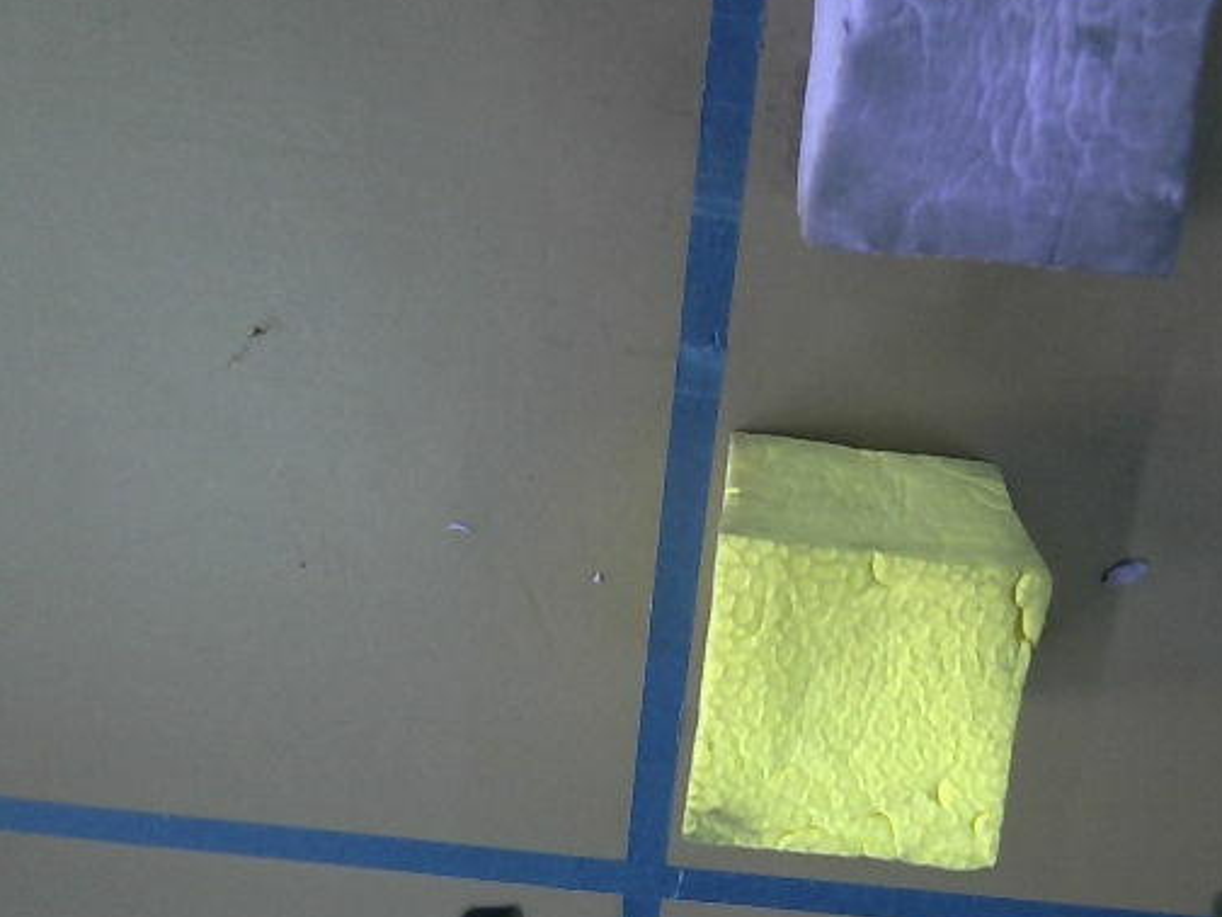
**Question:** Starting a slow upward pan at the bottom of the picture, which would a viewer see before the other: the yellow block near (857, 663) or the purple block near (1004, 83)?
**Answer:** the yellow block

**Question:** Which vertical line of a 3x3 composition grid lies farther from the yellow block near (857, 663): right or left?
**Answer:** left

